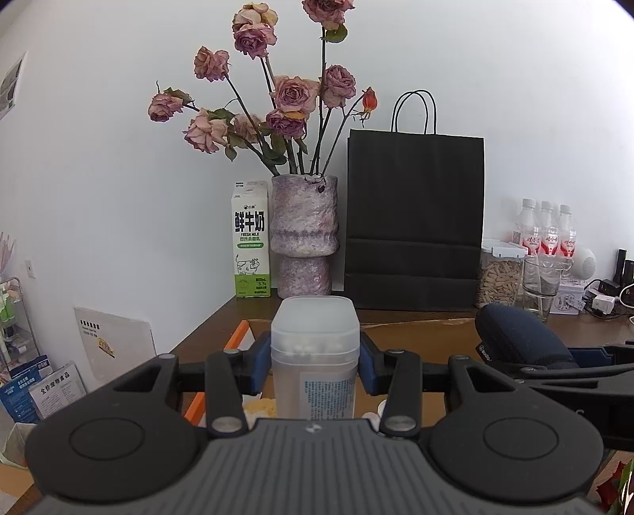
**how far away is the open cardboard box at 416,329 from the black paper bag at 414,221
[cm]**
25.0 cm.

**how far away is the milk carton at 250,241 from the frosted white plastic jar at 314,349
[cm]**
48.7 cm.

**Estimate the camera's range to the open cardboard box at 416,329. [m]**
0.318 m.

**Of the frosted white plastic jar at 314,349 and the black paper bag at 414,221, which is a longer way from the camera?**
The black paper bag.

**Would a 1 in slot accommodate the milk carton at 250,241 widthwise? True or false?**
False.

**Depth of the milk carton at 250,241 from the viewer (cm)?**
57.8 cm.

